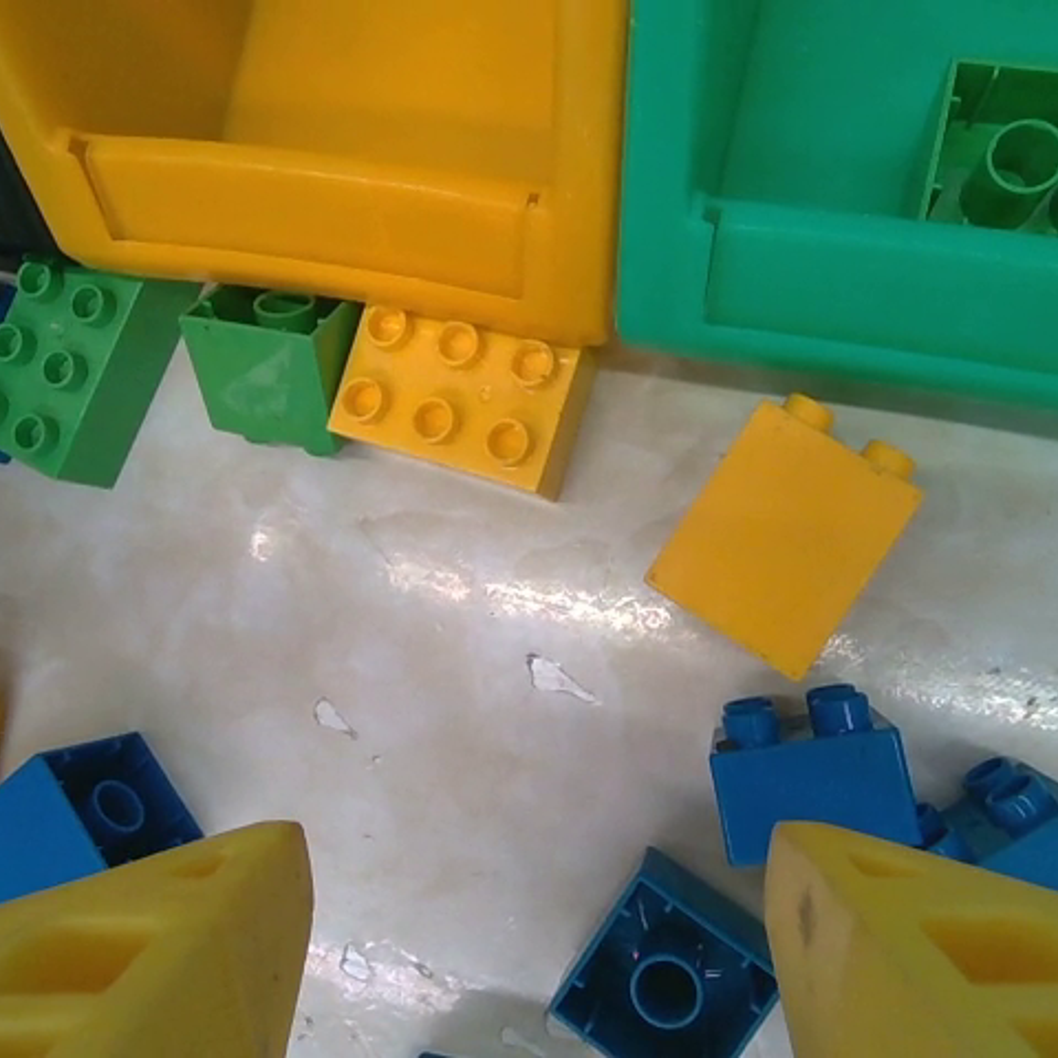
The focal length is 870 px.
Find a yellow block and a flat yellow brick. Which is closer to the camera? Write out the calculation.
Yellow block: at (787, 530), depth: about 14.8 cm
Flat yellow brick: at (457, 397), depth: about 17.5 cm
Comparison: 14.8 < 17.5
Answer: yellow block
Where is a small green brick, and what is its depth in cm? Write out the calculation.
Position in the image: (270, 358)
Edges: (190, 356), (338, 379)
Apparent size = sqrt((338 - 190)^2 + (379 - 356)^2) = 150 px
True size: about 3.3 cm
Depth = focal length * true size / apparent size = 870 * 3.3 / 150 = 19.1 cm
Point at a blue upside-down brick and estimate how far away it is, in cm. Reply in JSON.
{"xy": [662, 981], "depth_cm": 16.1}
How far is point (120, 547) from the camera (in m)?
0.21
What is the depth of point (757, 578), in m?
0.15
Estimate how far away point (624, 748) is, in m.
0.18
